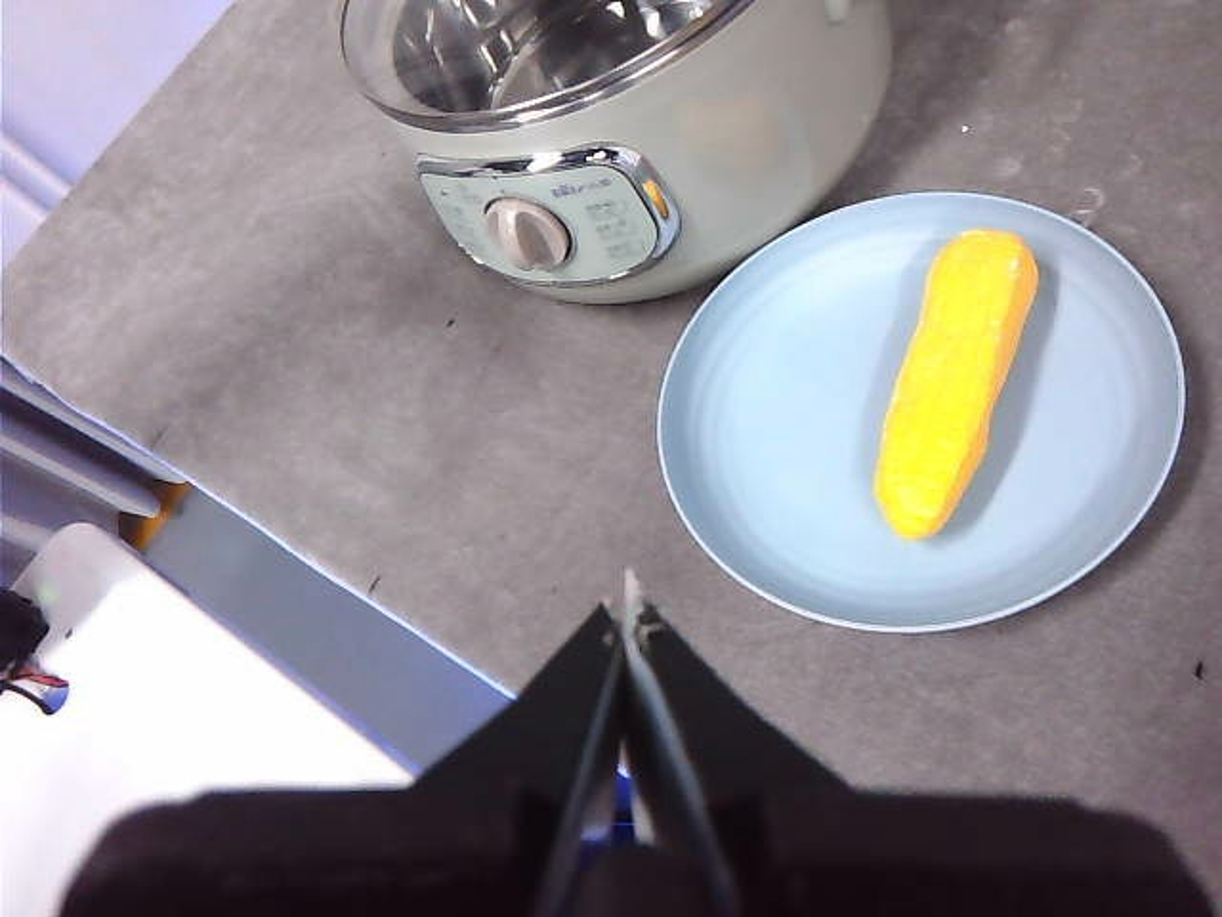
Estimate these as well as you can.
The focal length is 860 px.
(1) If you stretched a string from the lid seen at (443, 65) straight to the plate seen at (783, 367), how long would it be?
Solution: 230 millimeters
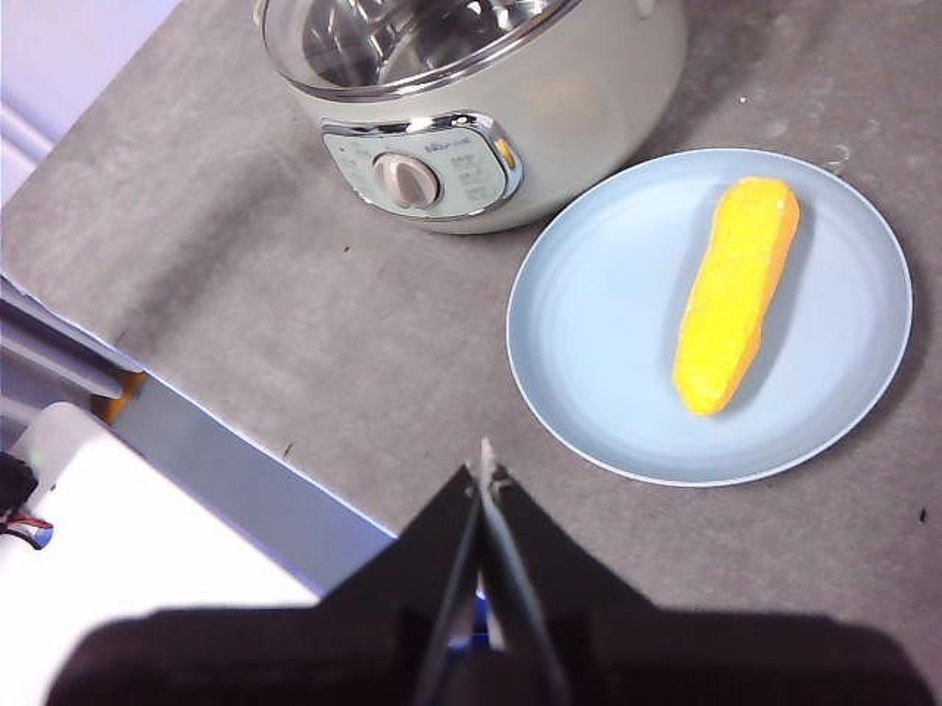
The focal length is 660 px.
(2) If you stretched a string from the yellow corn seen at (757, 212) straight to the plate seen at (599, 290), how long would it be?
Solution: 95 millimeters
